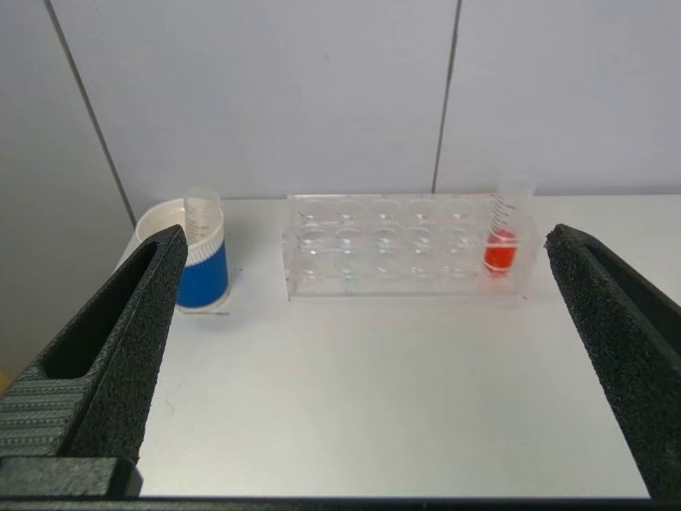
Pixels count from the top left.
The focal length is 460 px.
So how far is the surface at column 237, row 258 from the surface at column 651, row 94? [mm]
508 millimetres.

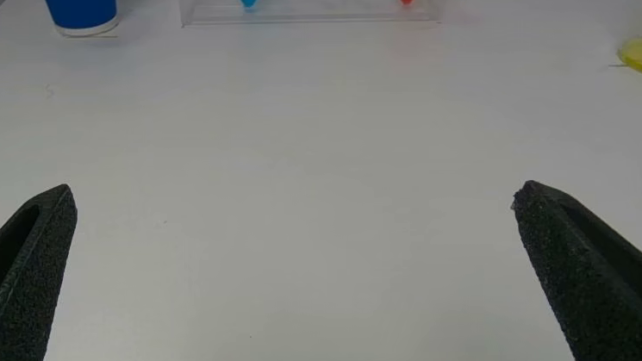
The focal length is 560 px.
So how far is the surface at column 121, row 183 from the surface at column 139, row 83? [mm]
131 millimetres.

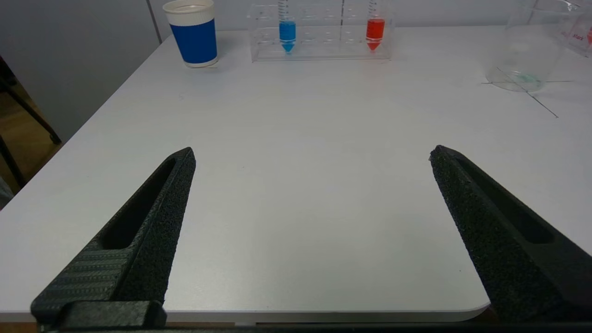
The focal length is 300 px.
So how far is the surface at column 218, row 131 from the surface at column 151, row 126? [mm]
92 millimetres.

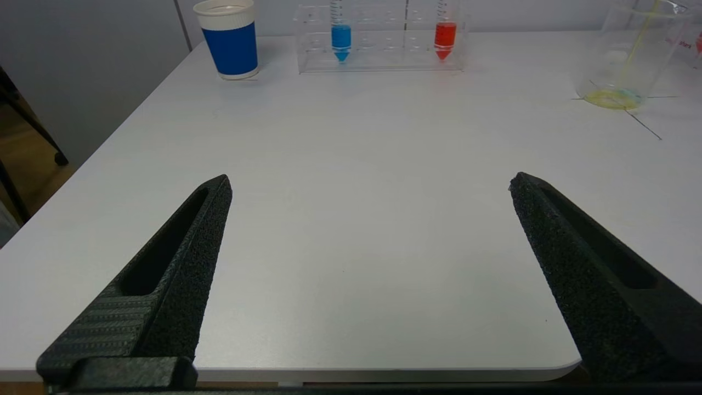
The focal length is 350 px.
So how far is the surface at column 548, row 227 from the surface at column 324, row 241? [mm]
202 millimetres.

